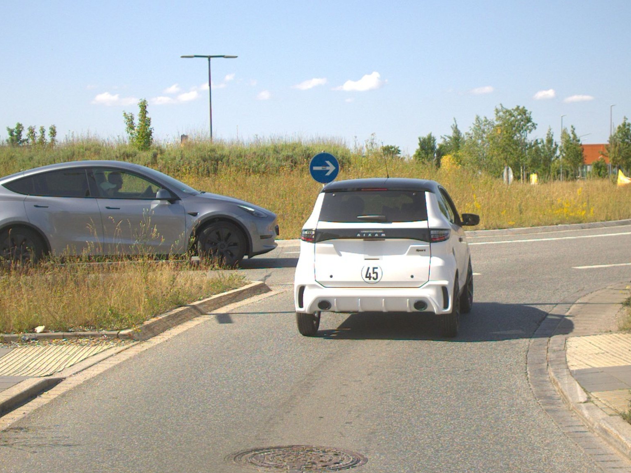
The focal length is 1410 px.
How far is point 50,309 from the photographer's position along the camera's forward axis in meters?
13.3

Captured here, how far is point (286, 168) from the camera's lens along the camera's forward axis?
3273 cm

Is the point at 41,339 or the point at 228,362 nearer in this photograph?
the point at 228,362

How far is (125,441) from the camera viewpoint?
27.1ft

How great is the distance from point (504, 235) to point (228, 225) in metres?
8.15

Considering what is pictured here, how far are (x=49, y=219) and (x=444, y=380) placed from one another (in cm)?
1058

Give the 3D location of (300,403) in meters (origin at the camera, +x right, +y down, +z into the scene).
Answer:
(-0.10, 1.15, 9.76)

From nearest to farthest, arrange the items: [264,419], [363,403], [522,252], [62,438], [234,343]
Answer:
1. [62,438]
2. [264,419]
3. [363,403]
4. [234,343]
5. [522,252]

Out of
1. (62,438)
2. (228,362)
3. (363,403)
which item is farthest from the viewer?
(228,362)

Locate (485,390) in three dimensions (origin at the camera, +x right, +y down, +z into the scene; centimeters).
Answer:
(123, 110, 1022)

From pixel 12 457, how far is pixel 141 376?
3.07 m

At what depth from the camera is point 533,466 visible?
767 cm

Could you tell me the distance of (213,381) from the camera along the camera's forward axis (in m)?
10.8

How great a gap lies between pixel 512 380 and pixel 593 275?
8.15m

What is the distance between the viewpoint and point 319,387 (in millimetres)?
10394

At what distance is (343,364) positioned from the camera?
11.5 m

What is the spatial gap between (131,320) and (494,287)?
566 cm

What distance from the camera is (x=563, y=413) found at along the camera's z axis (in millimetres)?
9297

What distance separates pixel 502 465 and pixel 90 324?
20.5ft

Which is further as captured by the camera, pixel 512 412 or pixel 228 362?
pixel 228 362

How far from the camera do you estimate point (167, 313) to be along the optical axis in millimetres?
14066

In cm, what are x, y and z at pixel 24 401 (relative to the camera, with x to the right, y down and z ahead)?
(-196, 111, 948)

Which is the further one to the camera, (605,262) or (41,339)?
(605,262)
